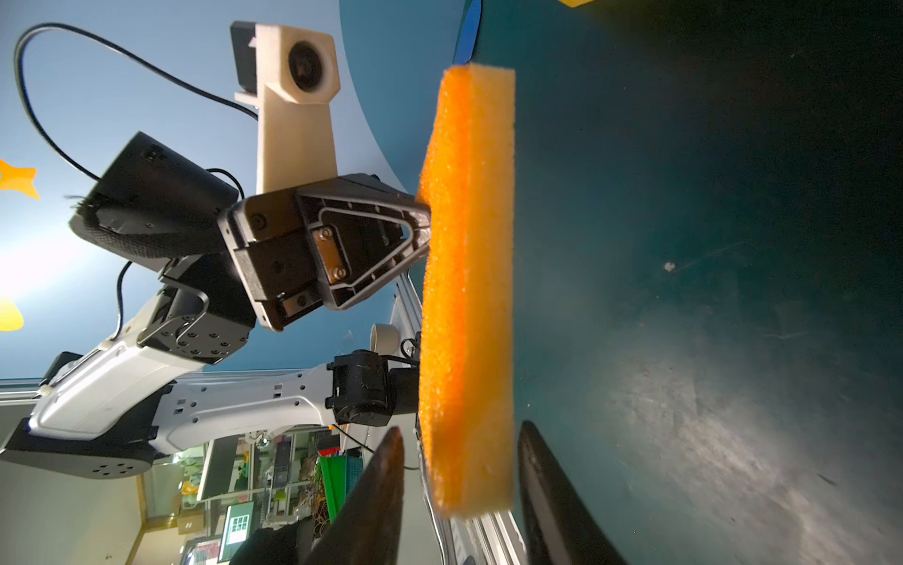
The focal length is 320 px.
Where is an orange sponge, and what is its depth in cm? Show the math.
Location: (468, 167)
Edge pixels: (425, 289), (512, 289)
Apparent span = 512 - 425 = 87 px
Physical span ≈ 2.5 cm
Depth = focal length * physical span / apparent span = 320 * 2.5 / 87 = 9.2 cm
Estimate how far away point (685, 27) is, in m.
0.195
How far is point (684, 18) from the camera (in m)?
0.197
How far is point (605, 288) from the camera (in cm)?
23.1
